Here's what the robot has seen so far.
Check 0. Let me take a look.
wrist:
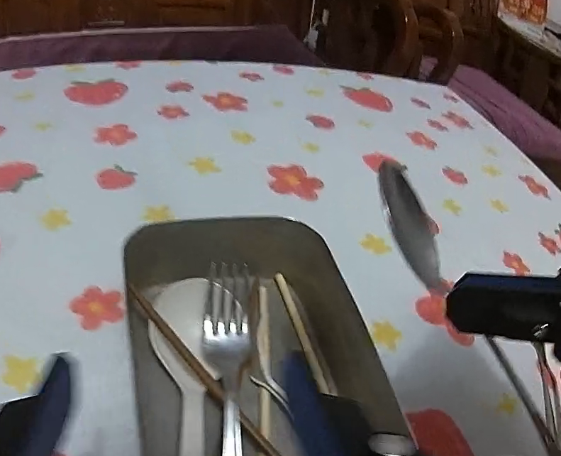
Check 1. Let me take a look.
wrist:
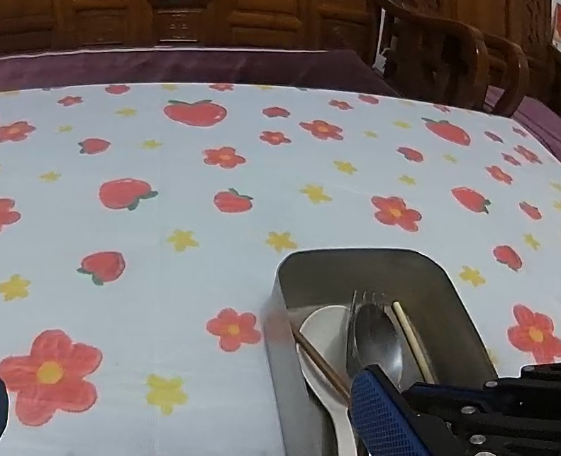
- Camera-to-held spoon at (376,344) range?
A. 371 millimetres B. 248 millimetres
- B. 248 millimetres
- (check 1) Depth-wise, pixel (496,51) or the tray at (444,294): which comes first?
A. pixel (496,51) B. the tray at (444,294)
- B. the tray at (444,294)
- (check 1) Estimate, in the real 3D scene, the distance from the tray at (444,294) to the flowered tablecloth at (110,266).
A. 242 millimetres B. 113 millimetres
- A. 242 millimetres
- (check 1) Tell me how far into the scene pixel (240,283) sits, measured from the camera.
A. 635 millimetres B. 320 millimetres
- B. 320 millimetres
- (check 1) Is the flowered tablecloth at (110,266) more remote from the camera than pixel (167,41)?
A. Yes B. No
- B. No
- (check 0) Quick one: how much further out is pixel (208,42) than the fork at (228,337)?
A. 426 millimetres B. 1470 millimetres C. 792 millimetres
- C. 792 millimetres
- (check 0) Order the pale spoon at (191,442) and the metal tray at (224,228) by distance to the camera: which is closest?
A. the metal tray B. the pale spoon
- B. the pale spoon
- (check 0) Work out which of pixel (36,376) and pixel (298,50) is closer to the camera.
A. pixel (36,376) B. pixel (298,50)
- A. pixel (36,376)
